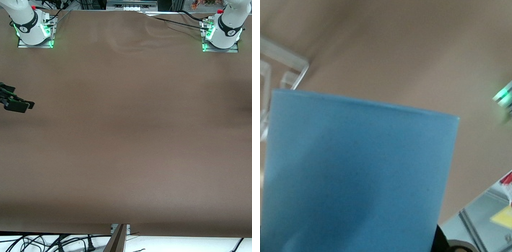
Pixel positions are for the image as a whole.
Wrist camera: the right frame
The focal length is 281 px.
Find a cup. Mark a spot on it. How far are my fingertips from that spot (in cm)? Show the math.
Where the fingertips would meet: at (353, 217), depth ≈ 16.4 cm
Cup: at (354, 188), depth ≈ 8.7 cm
Ahead = object depth − fingertip depth = 8.7 − 16.4 = -7.7 cm
Right of the fingertips ≈ 0.5 cm
Down from the fingertips ≈ -3.8 cm
Distance = √(ahead² + right² + down²) = √((-7.7)² + 0.5² + (-3.8)²) = 8.6 cm
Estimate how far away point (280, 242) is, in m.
0.09
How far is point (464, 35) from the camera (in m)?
0.44
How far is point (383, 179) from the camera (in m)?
0.09
